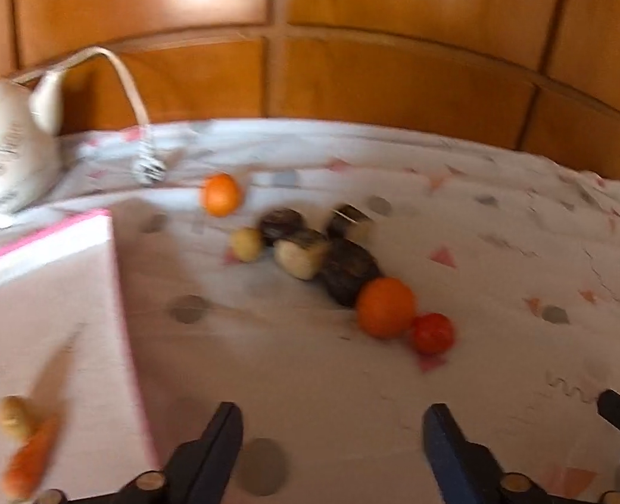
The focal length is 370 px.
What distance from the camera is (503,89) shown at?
0.451 meters

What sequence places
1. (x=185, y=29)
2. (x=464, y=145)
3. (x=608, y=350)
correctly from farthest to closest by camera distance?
(x=464, y=145), (x=185, y=29), (x=608, y=350)

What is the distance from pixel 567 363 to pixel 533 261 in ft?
0.421

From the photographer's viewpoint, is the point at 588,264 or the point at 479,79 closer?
the point at 588,264

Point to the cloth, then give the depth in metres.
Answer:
[513, 268], 0.315 metres

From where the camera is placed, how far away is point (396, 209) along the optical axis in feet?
1.201

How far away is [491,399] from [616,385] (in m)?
0.132

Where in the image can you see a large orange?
(386, 307)

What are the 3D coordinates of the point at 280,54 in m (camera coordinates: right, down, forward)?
(-0.040, -0.259, 0.426)

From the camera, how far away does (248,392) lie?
0.194m

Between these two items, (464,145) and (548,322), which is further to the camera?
(464,145)

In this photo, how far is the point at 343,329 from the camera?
0.786 feet

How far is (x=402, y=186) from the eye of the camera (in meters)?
0.385

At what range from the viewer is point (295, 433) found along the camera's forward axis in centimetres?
17.7

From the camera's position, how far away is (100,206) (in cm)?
32.6

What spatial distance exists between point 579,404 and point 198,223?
347mm

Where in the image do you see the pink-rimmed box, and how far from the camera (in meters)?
(120, 316), 0.210 meters

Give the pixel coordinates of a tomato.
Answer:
(434, 332)

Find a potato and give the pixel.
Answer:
[15, 417]

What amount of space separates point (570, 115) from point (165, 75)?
0.611 metres

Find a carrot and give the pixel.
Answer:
(30, 459)

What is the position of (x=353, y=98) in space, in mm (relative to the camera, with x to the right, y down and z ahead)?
(55, -210, 464)

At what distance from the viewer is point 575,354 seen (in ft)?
0.762
